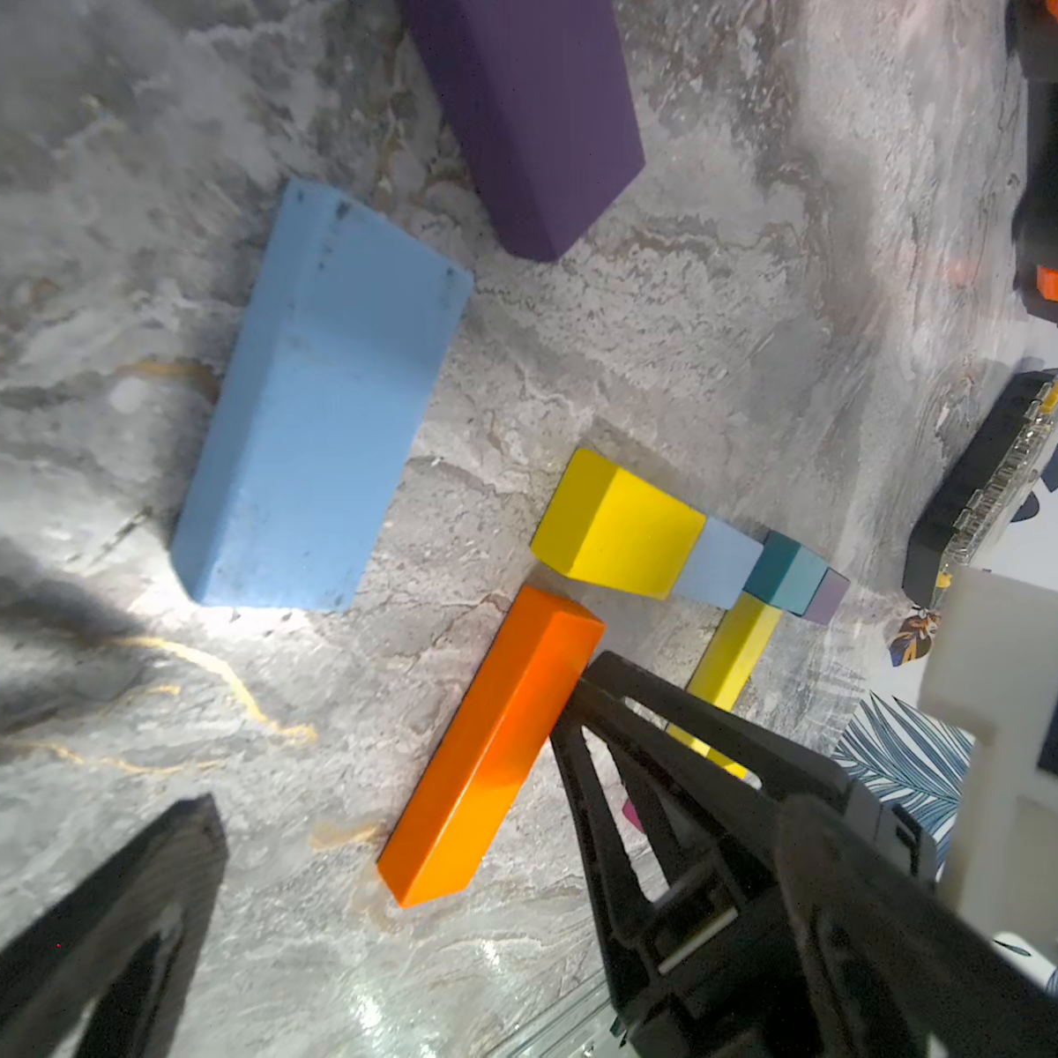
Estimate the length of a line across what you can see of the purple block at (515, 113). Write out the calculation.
Physical size ≈ 3.2 cm
Opposite edges: (456, 139), (625, 66)
Size in pixels = √((625 − 456)² + (139 − 66)²) = 184 px
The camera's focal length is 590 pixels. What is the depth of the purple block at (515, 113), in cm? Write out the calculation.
Distance = focal length × physical size / size in pixels = 590 × 3.2 / 184 = 10.3 cm
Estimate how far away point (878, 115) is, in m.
0.194
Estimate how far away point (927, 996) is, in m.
0.066
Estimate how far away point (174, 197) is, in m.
0.080
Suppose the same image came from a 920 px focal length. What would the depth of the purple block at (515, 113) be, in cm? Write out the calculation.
Distance = focal length × physical size / size in pixels = 920 × 3.2 / 184 = 16.0 cm
